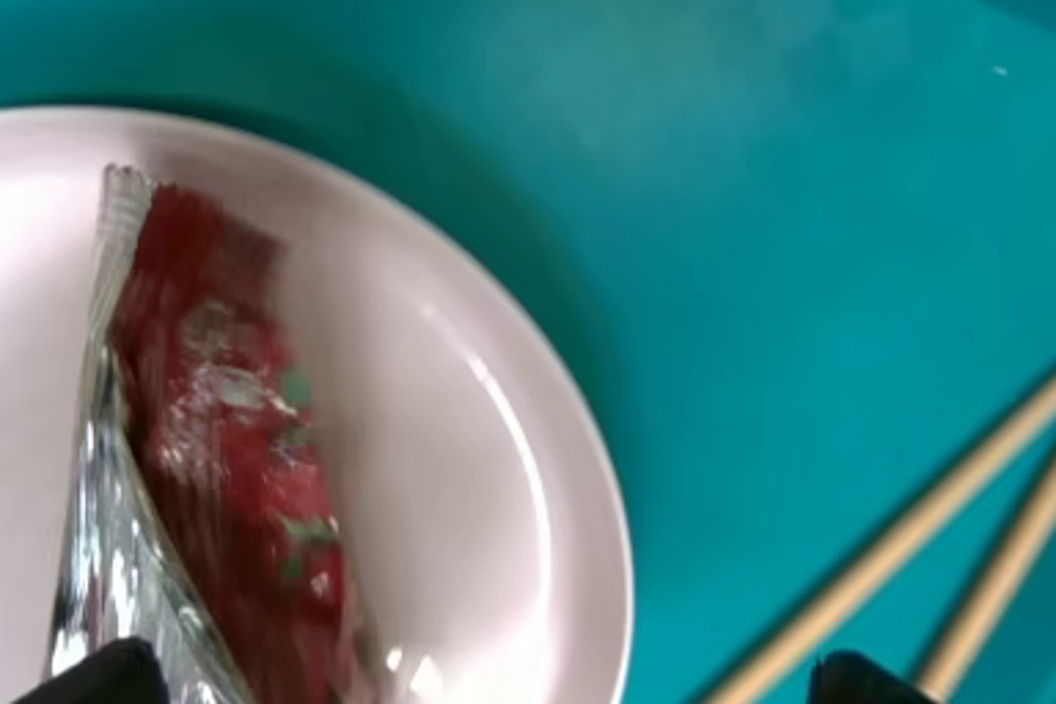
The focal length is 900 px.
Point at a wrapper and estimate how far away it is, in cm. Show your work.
Pixel: (202, 570)
Edge pixels: (68, 537), (327, 506)
Size in pixels = √((327 − 68)² + (537 − 506)²) = 261 px
Physical size ≈ 4.0 cm
Depth = focal length × physical size ÷ size in pixels = 900 × 4.0 ÷ 261 = 13.8 cm
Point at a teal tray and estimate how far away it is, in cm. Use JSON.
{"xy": [831, 125], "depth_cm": 16.6}
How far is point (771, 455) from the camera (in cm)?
18.5
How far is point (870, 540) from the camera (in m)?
0.193
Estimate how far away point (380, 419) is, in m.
0.169
